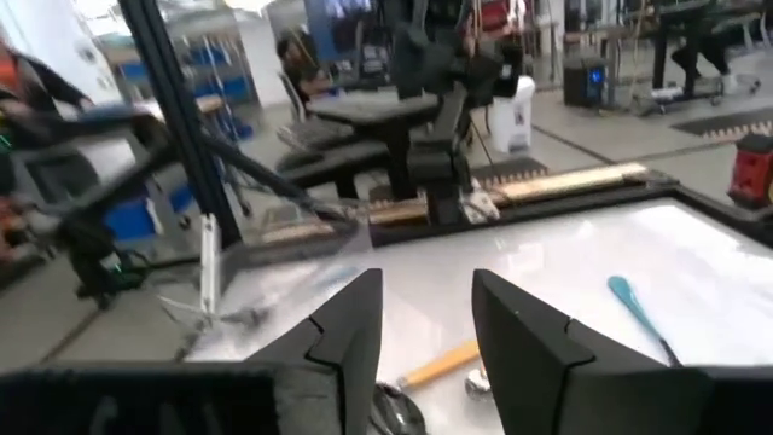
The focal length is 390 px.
Suppose the picture is drawn on a screen starting at its bottom row. Which shows up first, the blue spoon seen at (619, 284) or the orange handle seen at (457, 357)? Answer: the orange handle
Tearing strips off a print of this image starting at its top, which of the orange handle seen at (457, 357) or the blue spoon seen at (619, 284) is torn away first? Answer: the blue spoon
